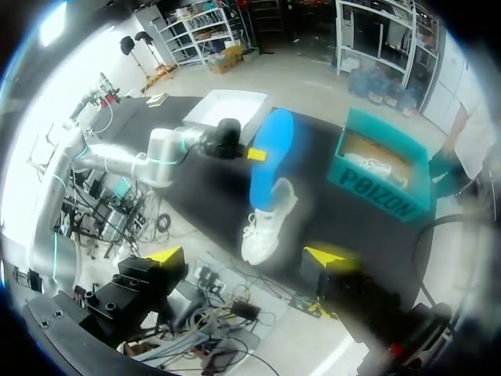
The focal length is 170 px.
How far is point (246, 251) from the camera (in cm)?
49.3
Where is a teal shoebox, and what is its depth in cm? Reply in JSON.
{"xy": [384, 183], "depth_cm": 36.7}
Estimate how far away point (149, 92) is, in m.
3.466
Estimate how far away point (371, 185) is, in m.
0.418
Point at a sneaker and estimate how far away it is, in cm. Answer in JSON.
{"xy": [262, 232], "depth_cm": 46.3}
